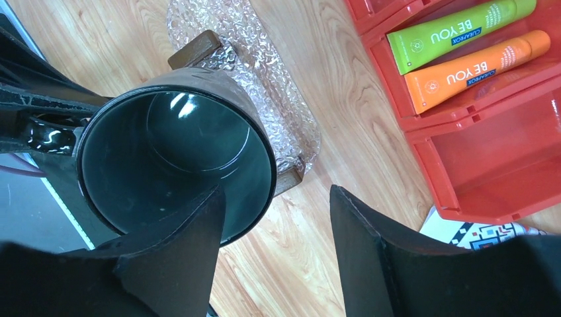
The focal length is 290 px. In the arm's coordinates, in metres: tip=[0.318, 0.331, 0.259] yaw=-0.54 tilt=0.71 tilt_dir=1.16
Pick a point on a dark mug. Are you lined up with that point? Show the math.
Dark mug: at (174, 140)
Where the gripper would land if it went straight down: (266, 191)
Gap right in the picture: about -0.066 m
Gap up in the picture: about 0.023 m
Picture right, in the arm's axes = (cos(yaw), sin(yaw)) = (cos(-0.54), sin(-0.54)) = (0.858, -0.514)
Picture up, in the arm's axes = (-sin(yaw), cos(yaw)) = (0.514, 0.858)
Move = gap right * picture right + gap up * picture up = -0.066 * (0.858, -0.514) + 0.023 * (0.514, 0.858) = (-0.045, 0.054) m
Goal = tip + move = (0.318, 0.331) + (-0.045, 0.054) = (0.273, 0.385) m
Distance to move = sqrt((-0.045)^2 + 0.054^2) = 0.070 m
Lined up (within 0.02 m)? 0.070 >= 0.02, so no
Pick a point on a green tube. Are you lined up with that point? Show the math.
Green tube: at (419, 43)
Where the gripper would land if it went straight down: (266, 191)
Gap right in the picture: about 0.135 m
Gap up in the picture: about 0.109 m
Picture right, in the arm's axes = (cos(yaw), sin(yaw)) = (cos(-0.54), sin(-0.54)) = (0.858, -0.514)
Picture up, in the arm's axes = (-sin(yaw), cos(yaw)) = (0.514, 0.858)
Move = gap right * picture right + gap up * picture up = 0.135 * (0.858, -0.514) + 0.109 * (0.514, 0.858) = (0.172, 0.024) m
Goal = tip + move = (0.318, 0.331) + (0.172, 0.024) = (0.490, 0.355) m
Distance to move = sqrt(0.172^2 + 0.024^2) = 0.174 m
Lined up (within 0.02 m)? 0.174 >= 0.02, so no
